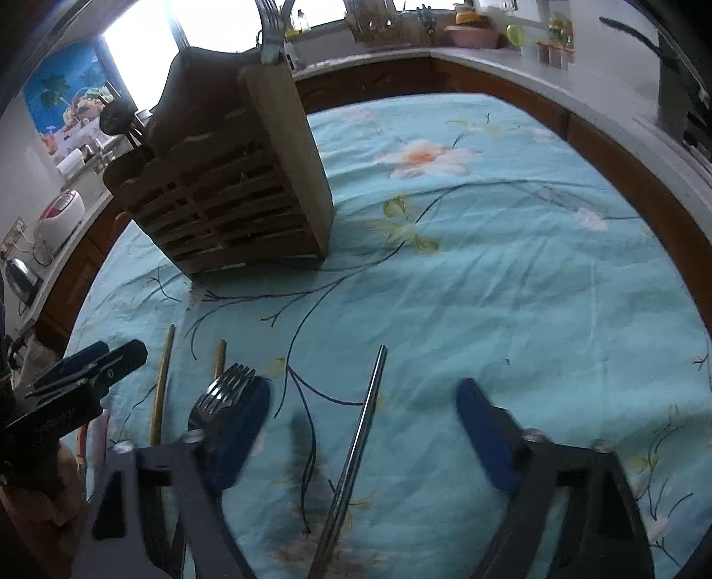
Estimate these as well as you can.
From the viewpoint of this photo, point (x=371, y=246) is 174 millimetres away.
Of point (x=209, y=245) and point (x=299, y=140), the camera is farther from point (x=209, y=245).
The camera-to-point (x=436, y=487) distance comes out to 90 millimetres.
